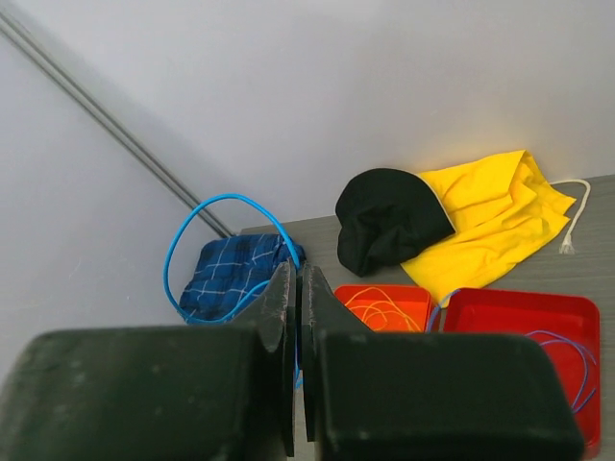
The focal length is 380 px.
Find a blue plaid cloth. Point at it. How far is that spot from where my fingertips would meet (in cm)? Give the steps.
Where the fingertips would meet: pixel (301, 275), depth ≈ 14.9 cm
Blue plaid cloth: pixel (233, 264), depth ≈ 94.4 cm
Ahead = object depth - fingertip depth = 94.4 - 14.9 = 79.5 cm
Right of the fingertips ≈ -18.5 cm
Down from the fingertips ≈ 6.9 cm
Total distance = sqrt(ahead^2 + right^2 + down^2) = sqrt(79.5^2 + (-18.5)^2 + 6.9^2) = 81.9 cm
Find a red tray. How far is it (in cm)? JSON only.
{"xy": [494, 311], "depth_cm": 57.9}
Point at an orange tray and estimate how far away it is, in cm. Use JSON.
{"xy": [387, 307], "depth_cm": 67.6}
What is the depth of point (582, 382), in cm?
3.2
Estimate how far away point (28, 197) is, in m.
0.722
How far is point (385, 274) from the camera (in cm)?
73.1
